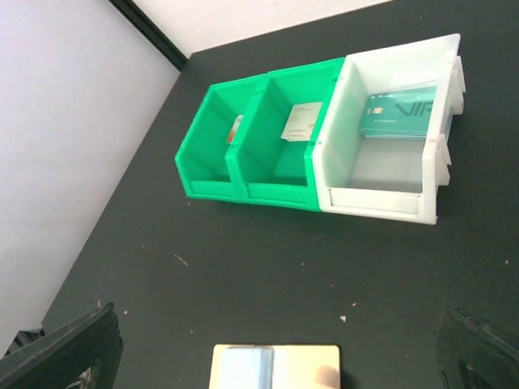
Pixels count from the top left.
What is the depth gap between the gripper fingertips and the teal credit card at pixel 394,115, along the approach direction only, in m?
0.33 m
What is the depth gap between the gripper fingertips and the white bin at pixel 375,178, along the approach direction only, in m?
0.30 m
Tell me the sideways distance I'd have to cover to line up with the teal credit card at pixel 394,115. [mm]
Right by 139 mm
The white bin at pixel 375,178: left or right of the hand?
Right
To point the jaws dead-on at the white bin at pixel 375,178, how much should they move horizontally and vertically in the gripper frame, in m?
Right by 0.12 m; down by 0.07 m
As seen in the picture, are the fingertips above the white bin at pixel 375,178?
No
